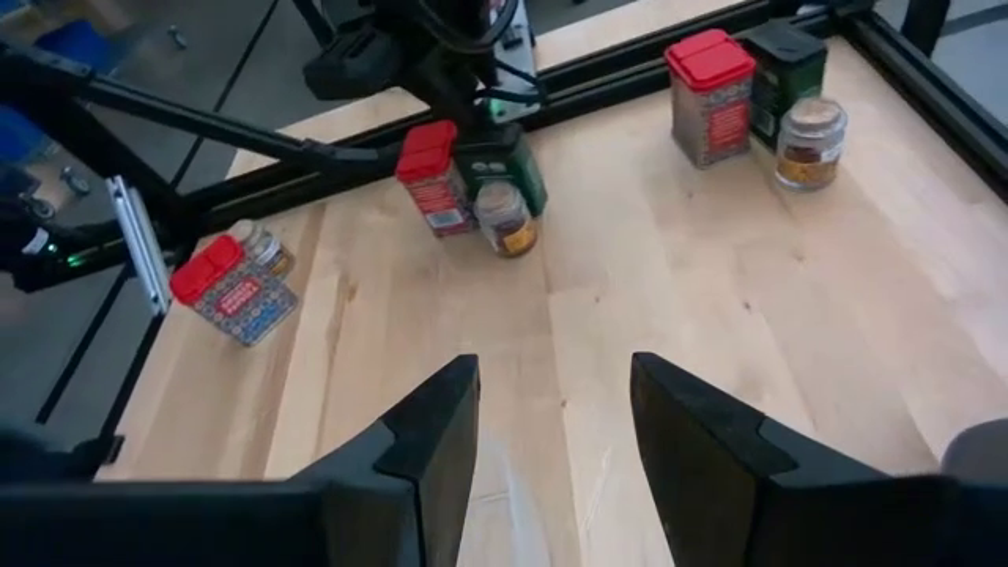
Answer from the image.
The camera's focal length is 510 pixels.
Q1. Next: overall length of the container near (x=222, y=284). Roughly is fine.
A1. 0.09 m.

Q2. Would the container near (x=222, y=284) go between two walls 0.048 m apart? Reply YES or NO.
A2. NO.

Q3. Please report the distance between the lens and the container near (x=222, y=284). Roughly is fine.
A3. 0.43 m.

